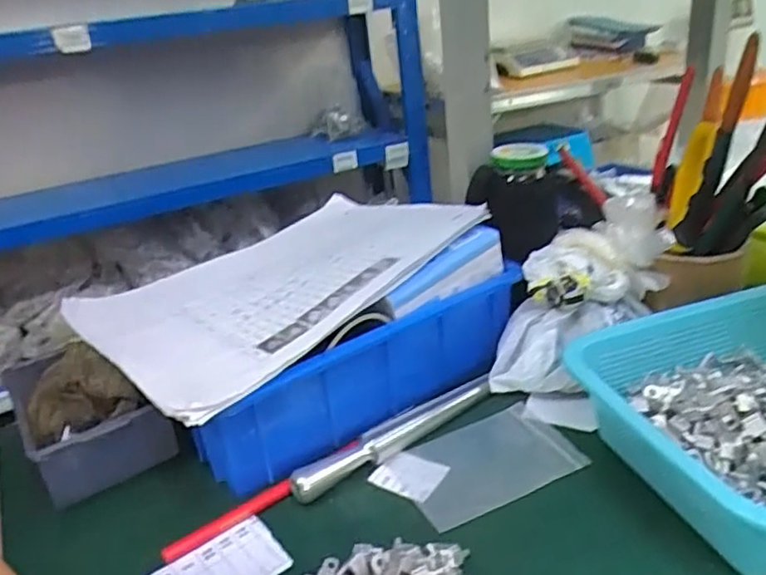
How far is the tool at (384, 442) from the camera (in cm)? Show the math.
Edge pixels: (291, 492), (489, 389)
Physical size across the view ≈ 16.2 cm
Size in pixels = sqrt((489 - 291)^2 + (492 - 389)^2) = 223 px
Focal length ≈ 640 px
Depth = focal length * physical size / size in pixels = 640 * 16.2 / 223 = 46.5 cm
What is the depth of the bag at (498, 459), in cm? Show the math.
Edge pixels: (417, 507), (567, 438)
Physical size across the view ≈ 11.6 cm
Size in pixels = sqrt((567 - 417)^2 + (507 - 438)^2) = 165 px
Depth = focal length * physical size / size in pixels = 640 * 11.6 / 165 = 45.0 cm
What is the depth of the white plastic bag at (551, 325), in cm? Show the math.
Edge pixels: (656, 202), (491, 392)
Physical size across the view ≈ 20.0 cm
Size in pixels = sqrt((656 - 491)^2 + (392 - 202)^2) = 252 px
Depth = focal length * physical size / size in pixels = 640 * 20.0 / 252 = 50.8 cm
